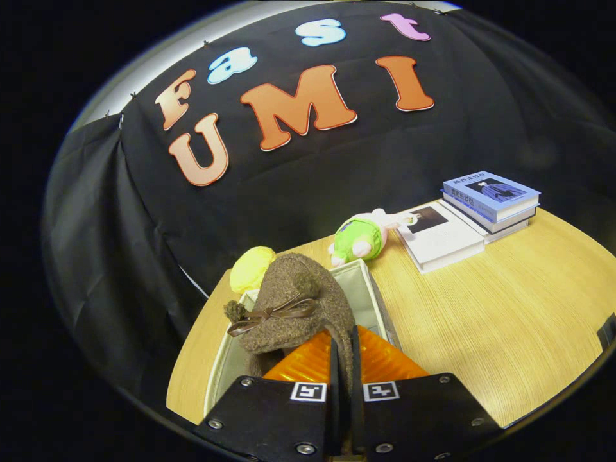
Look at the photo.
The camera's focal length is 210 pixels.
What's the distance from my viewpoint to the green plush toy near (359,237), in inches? 17.7 inches.
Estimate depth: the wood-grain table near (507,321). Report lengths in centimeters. 18.4 centimeters.
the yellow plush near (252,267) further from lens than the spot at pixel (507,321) Yes.
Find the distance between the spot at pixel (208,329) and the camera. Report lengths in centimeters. 53.5 centimeters.
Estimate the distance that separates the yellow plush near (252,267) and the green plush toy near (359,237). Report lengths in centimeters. 30.3 centimeters.
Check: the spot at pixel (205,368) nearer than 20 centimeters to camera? No.
